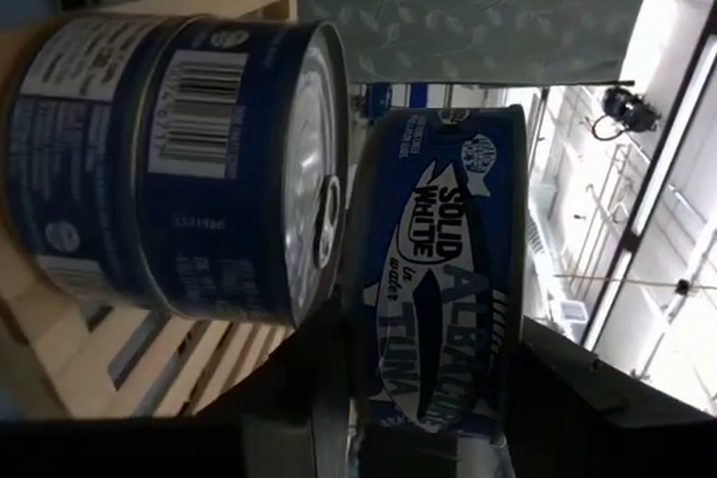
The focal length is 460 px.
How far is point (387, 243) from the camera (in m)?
0.084
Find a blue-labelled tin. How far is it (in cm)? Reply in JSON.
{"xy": [433, 271], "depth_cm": 8.3}
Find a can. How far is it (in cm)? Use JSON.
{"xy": [77, 83], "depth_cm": 9.5}
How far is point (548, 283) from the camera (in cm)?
471.5
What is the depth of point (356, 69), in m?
1.573
